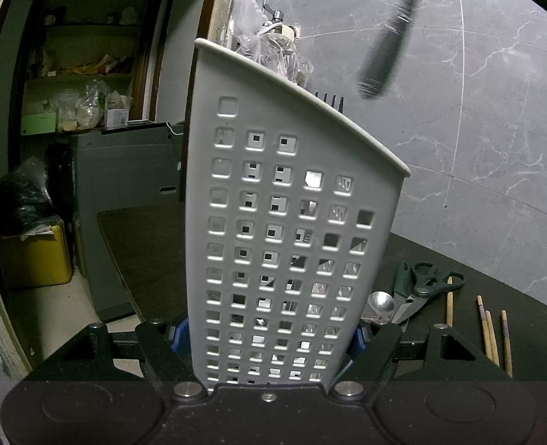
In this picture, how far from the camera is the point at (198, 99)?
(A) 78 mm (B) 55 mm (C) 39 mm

A

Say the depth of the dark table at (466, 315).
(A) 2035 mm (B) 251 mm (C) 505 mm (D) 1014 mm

B

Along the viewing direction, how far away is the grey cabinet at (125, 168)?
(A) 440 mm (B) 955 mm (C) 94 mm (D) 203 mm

B

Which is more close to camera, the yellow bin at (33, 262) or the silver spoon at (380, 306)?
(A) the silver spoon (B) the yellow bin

A

